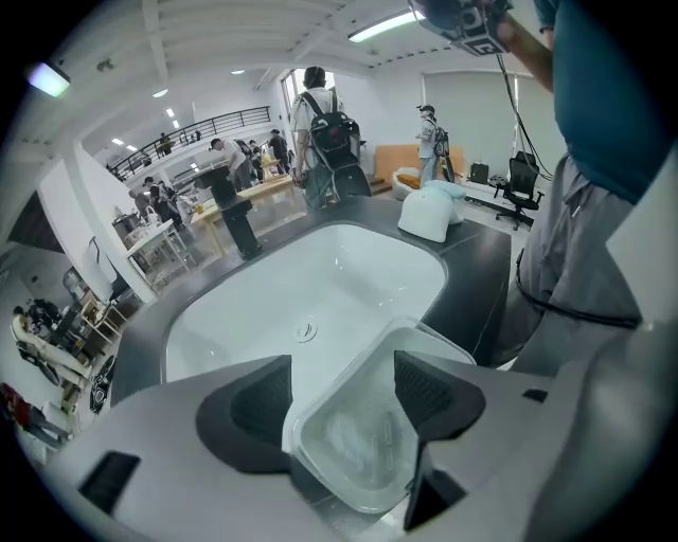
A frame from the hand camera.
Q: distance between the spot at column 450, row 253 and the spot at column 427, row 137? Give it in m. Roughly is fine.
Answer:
2.6
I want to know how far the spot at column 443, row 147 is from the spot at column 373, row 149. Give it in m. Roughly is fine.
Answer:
2.0
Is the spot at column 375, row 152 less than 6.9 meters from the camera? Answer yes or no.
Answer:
Yes.
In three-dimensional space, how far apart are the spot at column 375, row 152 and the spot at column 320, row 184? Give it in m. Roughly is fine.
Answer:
3.2
